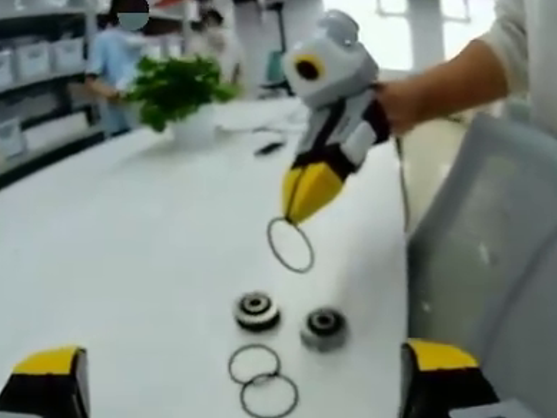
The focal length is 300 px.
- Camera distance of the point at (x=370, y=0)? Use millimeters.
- 4084 millimeters
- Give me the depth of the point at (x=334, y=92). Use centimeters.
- 26.0 centimeters
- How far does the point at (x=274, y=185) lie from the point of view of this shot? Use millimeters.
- 573 millimeters
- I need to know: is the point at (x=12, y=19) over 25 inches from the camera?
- Yes
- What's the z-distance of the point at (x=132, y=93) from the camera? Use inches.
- 30.7 inches
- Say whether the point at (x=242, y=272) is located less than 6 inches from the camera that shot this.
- No
